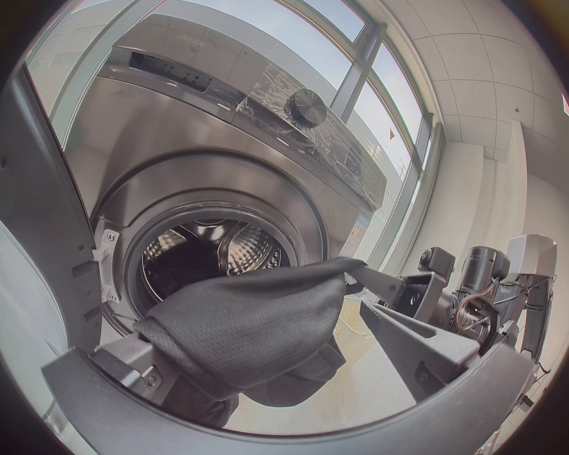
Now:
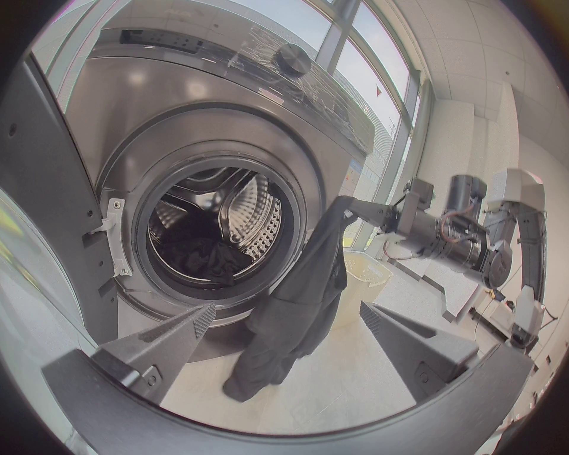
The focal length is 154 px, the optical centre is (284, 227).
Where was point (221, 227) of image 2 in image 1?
[219, 260]
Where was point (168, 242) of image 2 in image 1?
[163, 266]
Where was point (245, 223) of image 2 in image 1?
[245, 257]
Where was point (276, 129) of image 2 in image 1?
[282, 182]
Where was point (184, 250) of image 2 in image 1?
[177, 279]
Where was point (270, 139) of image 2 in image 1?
[275, 192]
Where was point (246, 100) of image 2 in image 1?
[252, 150]
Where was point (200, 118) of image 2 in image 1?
[202, 164]
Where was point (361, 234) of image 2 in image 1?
hidden
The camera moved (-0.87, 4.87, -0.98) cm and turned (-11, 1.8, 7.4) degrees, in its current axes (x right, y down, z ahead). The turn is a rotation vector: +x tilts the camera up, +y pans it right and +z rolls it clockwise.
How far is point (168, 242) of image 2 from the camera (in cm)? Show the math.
Match in image 1: (163, 266)
Lens distortion: too large to triangulate
Depth ≈ 44.0 cm
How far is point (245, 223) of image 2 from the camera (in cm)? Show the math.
Match in image 1: (245, 257)
Lens distortion: small
With the camera's turn undone = (245, 257) rotated by (11, -1.8, -7.4) degrees = (243, 232)
Parallax in y = 232 - 223 = 9 px, too small to triangulate
Depth ≈ 61.7 cm
